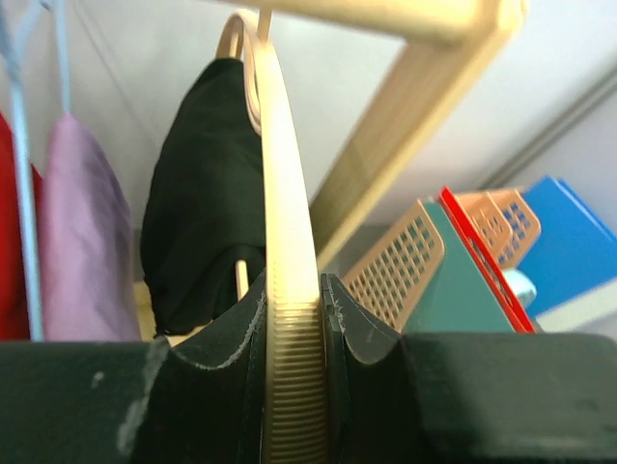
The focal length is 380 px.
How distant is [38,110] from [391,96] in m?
0.418

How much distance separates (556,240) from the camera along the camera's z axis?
2.172 feet

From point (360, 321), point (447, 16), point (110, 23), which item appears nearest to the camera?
point (360, 321)

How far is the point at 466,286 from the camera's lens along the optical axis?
1.642 ft

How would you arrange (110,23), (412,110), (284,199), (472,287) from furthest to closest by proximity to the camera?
(472,287)
(110,23)
(412,110)
(284,199)

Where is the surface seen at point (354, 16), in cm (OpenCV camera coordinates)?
(2.0, -9.1, 16.0)

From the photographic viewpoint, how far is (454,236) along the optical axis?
506 millimetres

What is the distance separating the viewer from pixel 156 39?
39.9 centimetres

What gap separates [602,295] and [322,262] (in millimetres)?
573

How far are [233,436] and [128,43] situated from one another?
0.442 metres

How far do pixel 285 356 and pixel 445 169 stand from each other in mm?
747

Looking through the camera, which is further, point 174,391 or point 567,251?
point 567,251

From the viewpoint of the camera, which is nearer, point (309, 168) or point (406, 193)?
point (309, 168)

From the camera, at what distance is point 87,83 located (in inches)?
16.46

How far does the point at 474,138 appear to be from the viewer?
2.315 ft

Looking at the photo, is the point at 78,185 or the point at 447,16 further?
the point at 78,185

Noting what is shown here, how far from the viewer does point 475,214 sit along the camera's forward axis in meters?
0.660

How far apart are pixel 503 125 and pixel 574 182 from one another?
0.170 meters

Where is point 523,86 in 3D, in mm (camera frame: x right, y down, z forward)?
(353, -238, 616)

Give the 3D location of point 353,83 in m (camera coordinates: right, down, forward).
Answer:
(0.062, -0.202, 0.516)

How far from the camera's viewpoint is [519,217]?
670 millimetres

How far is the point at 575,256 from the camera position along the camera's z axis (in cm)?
64.9
